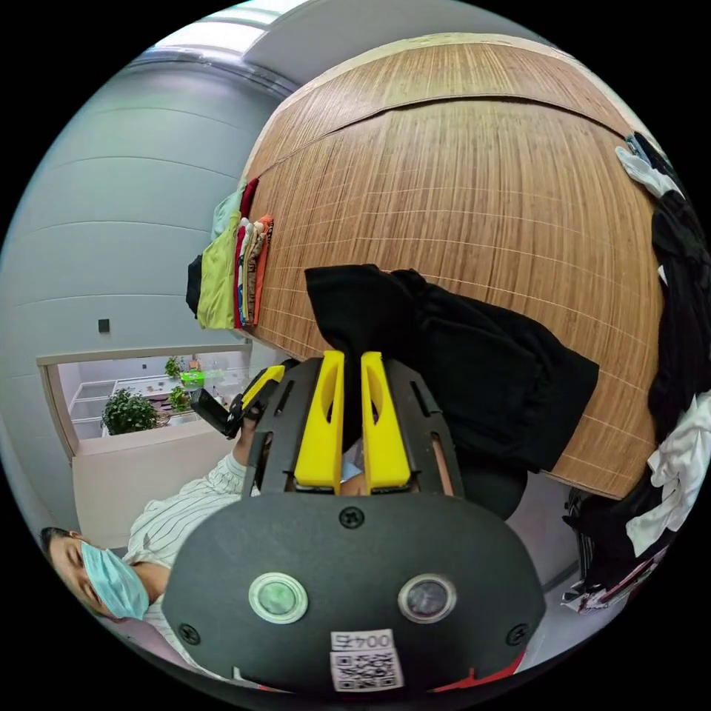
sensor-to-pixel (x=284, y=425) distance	7.5 centimeters
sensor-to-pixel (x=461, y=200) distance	27.7 centimeters
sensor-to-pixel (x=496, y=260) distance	26.0 centimeters
